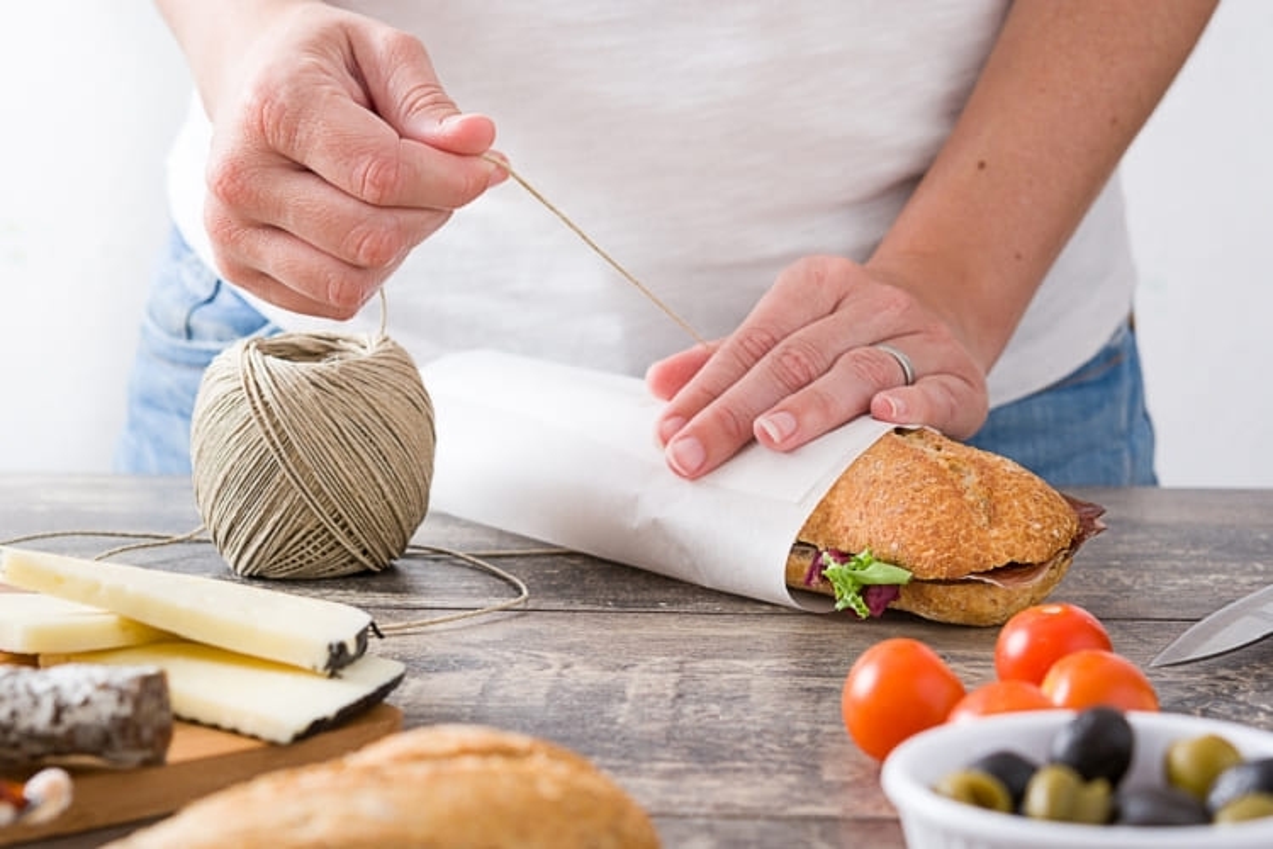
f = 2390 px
How wide is the white wrapping paper, so I know how far to open the claw?
0.087 m
teleop here, will the sandwich @ column 939, row 534 fit between the pads at 0.064 m open? Answer yes or no.
No
Across, is the ball of twine bigger than 0.2 m? Answer yes or no.
No
